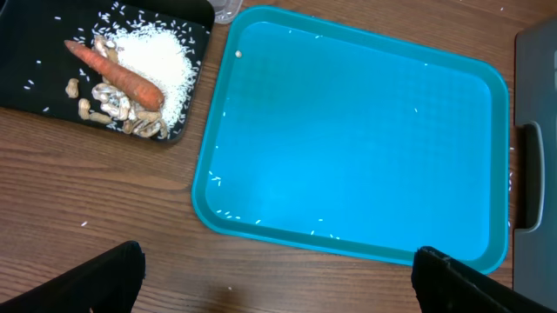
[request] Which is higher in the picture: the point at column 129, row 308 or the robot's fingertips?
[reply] In the picture, the robot's fingertips appear higher than the point at column 129, row 308.
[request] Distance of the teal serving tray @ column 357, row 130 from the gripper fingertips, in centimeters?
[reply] The fingertips are 31.4 cm from the teal serving tray @ column 357, row 130.
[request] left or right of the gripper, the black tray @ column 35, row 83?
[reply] Should be left.
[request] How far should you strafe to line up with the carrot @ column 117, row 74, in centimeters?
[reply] From here, 18.4 cm to the left.
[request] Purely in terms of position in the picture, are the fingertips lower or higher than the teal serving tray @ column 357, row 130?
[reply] In the picture, the fingertips appear lower than the teal serving tray @ column 357, row 130.
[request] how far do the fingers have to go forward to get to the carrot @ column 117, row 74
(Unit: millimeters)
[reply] The carrot @ column 117, row 74 is 256 mm ahead.
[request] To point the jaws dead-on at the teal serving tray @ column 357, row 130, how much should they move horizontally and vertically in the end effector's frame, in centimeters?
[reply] The sideways and vertical offset from the gripper's axis to the teal serving tray @ column 357, row 130 is 10.4 cm to the right and 6.4 cm down.
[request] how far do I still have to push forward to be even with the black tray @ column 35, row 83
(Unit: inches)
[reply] Looks like 10.5 in.
